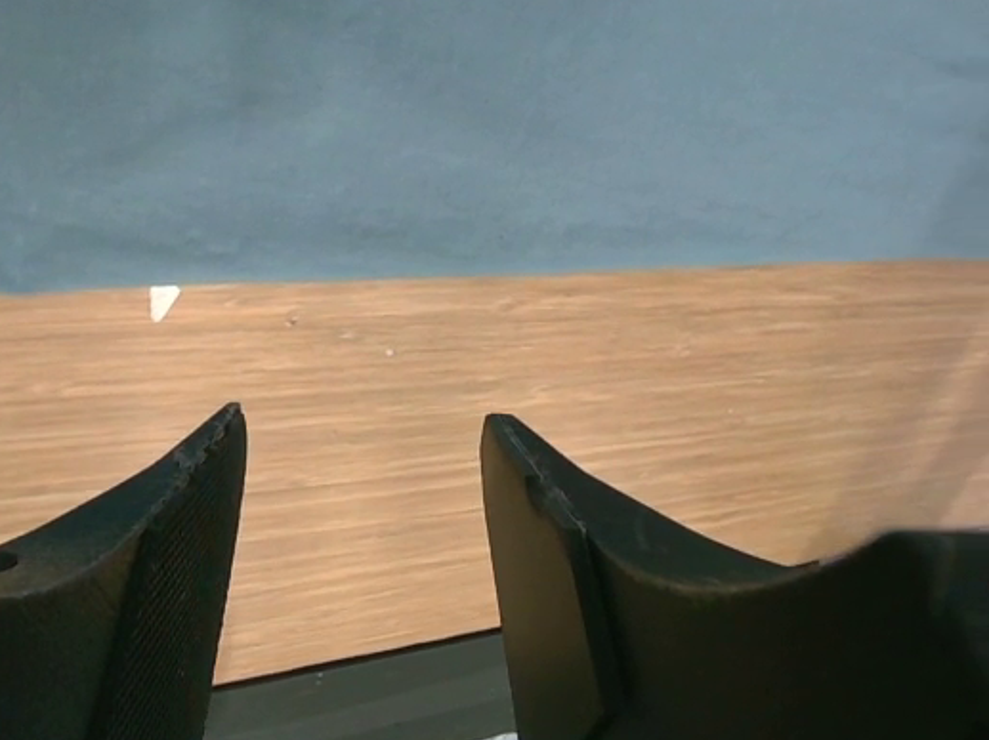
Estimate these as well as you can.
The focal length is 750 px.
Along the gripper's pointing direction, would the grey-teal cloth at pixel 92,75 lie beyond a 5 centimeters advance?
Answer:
Yes.
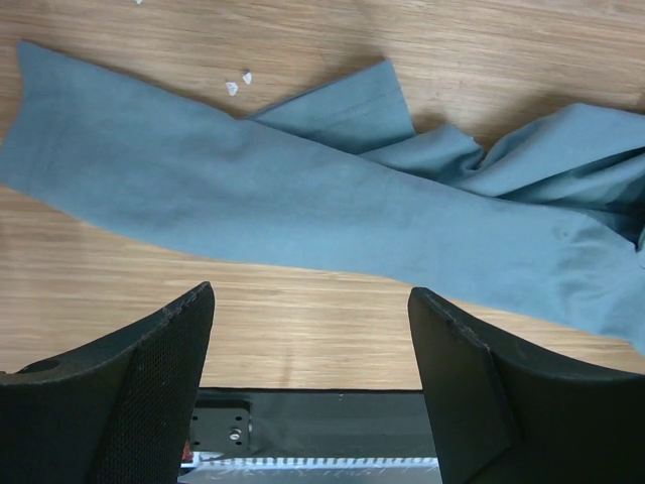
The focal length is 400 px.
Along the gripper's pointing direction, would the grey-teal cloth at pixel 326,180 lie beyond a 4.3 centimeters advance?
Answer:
Yes.
